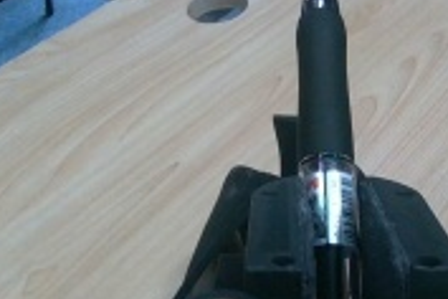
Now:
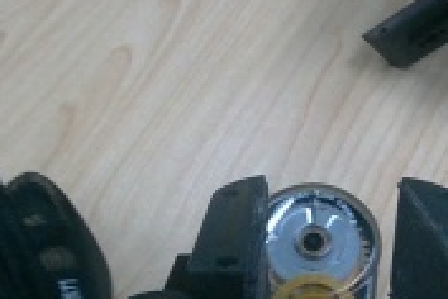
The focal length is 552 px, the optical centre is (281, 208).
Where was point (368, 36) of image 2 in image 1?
out of view
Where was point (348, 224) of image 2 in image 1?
out of view
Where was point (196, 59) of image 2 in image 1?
[427, 111]
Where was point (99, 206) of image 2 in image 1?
hidden
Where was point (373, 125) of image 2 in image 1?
out of view
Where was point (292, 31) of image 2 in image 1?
out of view
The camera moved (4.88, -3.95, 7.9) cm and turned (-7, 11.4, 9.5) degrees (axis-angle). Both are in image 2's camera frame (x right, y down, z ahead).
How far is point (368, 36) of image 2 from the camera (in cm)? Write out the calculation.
Match in image 1: out of view, so can't triangulate
Depth ≈ 24.1 cm
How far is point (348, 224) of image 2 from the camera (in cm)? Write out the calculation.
Match in image 1: out of view, so can't triangulate
Depth ≈ 19.8 cm
